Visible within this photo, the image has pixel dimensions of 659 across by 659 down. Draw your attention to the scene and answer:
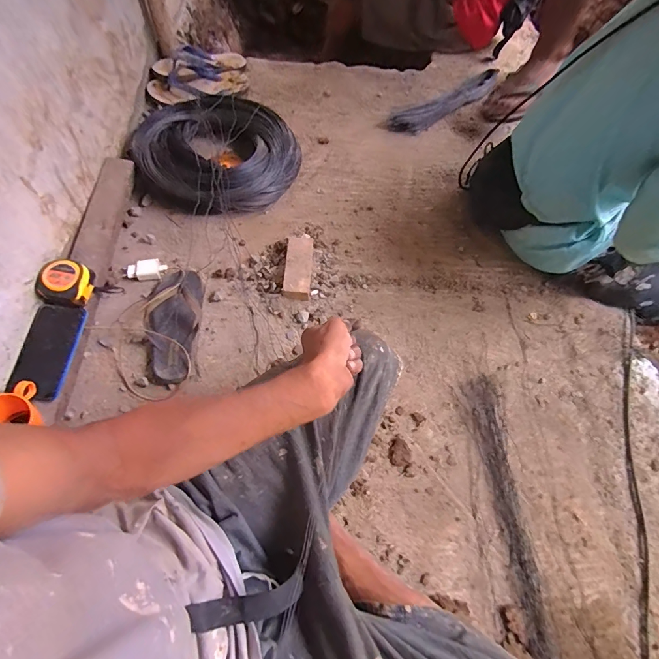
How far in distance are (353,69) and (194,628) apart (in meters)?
1.265

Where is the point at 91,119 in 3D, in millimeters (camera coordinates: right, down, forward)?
(-461, -407, 710)

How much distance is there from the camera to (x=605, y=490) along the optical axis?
25.82 inches

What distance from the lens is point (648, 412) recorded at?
0.723 metres

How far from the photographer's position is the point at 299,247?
0.773 m

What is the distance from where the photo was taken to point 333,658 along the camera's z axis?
0.384 metres

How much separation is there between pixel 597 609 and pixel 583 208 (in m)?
0.673

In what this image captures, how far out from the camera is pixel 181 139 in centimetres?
79.9

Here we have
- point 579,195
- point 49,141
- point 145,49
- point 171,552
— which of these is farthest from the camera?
point 145,49

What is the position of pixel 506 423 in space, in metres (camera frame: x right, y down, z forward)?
(0.330, 0.174, 0.682)

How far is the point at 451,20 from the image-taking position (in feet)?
3.437

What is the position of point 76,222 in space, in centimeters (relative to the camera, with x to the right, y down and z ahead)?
(-47.7, -20.2, 68.8)

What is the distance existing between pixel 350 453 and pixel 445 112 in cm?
98.7

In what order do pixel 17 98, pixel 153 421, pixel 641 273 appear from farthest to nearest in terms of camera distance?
pixel 641 273
pixel 17 98
pixel 153 421

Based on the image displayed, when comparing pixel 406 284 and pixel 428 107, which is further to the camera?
pixel 428 107

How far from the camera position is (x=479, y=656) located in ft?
1.321

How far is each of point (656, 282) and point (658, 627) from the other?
0.622 metres

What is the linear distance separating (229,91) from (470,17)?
71.8 cm

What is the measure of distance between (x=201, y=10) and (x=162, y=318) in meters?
1.254

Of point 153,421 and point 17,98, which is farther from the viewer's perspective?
point 17,98

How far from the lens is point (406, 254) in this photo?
83.4cm

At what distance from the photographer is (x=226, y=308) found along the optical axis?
29.07 inches

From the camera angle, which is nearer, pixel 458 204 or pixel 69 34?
pixel 69 34
